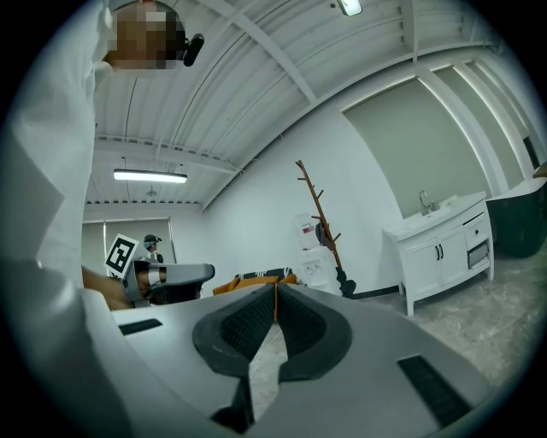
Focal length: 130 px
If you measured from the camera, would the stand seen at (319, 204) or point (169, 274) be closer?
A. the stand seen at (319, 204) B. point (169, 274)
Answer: B.
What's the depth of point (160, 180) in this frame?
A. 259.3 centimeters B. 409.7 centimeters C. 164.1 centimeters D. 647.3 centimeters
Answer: C.
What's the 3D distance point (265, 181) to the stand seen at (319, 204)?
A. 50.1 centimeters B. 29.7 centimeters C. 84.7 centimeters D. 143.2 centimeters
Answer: D.
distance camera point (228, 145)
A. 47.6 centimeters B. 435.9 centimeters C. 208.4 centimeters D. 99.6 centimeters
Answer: C.
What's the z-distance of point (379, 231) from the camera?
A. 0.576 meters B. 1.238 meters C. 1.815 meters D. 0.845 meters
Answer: B.
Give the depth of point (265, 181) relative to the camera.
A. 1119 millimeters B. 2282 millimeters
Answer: B.
